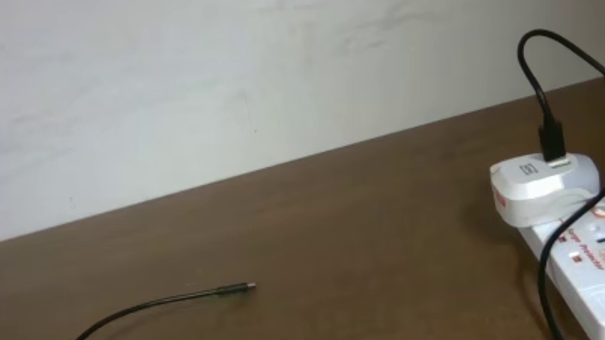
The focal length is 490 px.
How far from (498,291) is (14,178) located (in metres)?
0.61

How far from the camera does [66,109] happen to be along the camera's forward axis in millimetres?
612

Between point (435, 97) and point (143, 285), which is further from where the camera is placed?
point (435, 97)

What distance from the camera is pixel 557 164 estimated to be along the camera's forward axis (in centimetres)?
33.7

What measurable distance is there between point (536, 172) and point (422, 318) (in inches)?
5.19

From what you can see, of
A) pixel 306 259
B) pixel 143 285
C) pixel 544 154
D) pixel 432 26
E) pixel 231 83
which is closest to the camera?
pixel 544 154

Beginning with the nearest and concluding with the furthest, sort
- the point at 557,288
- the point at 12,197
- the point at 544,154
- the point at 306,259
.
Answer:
the point at 557,288 → the point at 544,154 → the point at 306,259 → the point at 12,197

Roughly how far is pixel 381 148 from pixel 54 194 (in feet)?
1.42

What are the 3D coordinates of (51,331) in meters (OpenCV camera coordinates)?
(-0.229, 0.149, 0.454)

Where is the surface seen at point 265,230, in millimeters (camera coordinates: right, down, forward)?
(-37, 63, 500)

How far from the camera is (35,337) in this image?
1.494 ft

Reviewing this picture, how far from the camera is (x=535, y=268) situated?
33.5 centimetres

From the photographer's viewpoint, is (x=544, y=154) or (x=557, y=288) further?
(x=544, y=154)

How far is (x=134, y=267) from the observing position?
0.52 meters

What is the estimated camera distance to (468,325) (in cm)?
30.8

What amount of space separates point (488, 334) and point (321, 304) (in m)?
0.13

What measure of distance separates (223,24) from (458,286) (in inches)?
15.23

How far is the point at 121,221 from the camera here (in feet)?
2.08

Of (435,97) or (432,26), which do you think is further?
(435,97)

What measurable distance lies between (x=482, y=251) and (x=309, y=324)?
14.5cm

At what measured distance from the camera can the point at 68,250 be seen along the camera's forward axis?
1.976 ft

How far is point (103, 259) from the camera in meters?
0.55

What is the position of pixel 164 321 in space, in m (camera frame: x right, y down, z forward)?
(-0.116, 0.129, 0.416)
